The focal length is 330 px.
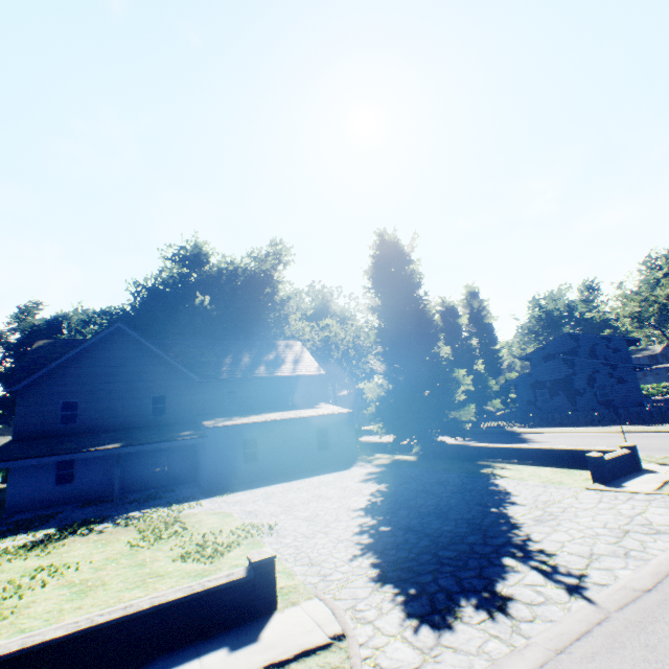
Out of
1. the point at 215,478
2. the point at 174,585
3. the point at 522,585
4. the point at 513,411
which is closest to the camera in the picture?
the point at 522,585

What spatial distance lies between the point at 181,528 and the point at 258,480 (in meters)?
8.43

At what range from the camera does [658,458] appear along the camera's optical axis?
13969 millimetres

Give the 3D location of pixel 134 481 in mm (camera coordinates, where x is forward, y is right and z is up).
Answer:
(21750, -13016, -9550)

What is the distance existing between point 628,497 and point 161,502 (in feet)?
62.9

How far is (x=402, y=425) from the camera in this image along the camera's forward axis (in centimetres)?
2058

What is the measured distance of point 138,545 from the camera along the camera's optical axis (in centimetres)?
1053

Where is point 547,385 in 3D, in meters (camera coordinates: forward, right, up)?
(34.84, 22.16, -5.28)

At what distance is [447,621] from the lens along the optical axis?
519 centimetres

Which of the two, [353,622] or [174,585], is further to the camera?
[174,585]

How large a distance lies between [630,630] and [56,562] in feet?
44.7

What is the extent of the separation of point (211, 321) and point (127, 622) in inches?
1191

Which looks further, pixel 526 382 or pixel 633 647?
pixel 526 382

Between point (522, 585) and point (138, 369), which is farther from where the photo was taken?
point (138, 369)

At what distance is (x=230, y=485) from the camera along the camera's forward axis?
19469 millimetres

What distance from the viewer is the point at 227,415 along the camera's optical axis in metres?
23.5

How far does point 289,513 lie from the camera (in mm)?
12289

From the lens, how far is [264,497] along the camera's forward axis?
610 inches

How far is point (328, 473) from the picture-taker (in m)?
20.0

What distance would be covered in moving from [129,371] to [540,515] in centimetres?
2444

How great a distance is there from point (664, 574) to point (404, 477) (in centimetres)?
1120

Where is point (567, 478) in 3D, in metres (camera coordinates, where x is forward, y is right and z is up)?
(12.88, 8.95, -5.53)

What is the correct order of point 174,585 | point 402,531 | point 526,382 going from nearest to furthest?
point 174,585
point 402,531
point 526,382
